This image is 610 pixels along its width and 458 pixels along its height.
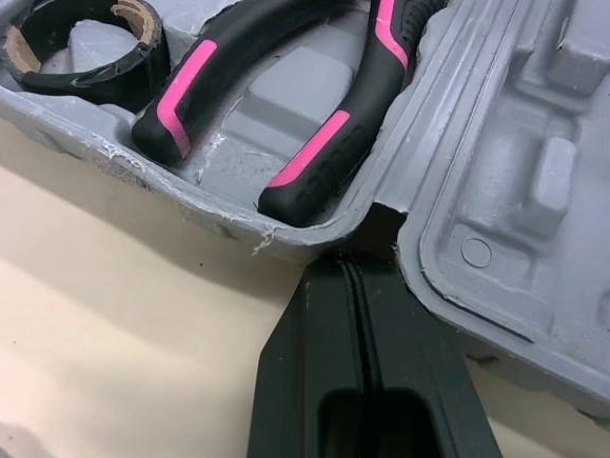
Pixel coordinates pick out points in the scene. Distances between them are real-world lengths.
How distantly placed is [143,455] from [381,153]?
3.26 inches

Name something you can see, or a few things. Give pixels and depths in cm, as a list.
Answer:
- black tape roll [82,43]: 11.5 cm

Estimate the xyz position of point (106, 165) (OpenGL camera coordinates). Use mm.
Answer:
(-47, 15, -98)

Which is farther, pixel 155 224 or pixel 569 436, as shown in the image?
pixel 155 224

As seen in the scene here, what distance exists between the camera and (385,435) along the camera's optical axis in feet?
0.193

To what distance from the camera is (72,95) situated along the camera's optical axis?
0.337 ft

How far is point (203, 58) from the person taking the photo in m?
0.102

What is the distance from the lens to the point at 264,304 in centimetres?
10.0

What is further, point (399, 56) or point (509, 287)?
point (399, 56)

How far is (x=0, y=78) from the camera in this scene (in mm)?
109

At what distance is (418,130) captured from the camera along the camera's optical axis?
9.7 centimetres

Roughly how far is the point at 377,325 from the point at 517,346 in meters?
0.026

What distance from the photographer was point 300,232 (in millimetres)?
79

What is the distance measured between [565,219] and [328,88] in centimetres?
7.0

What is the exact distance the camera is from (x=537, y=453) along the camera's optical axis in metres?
0.084

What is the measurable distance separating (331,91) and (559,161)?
0.063m

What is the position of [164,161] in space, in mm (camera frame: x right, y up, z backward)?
(-34, 16, -100)
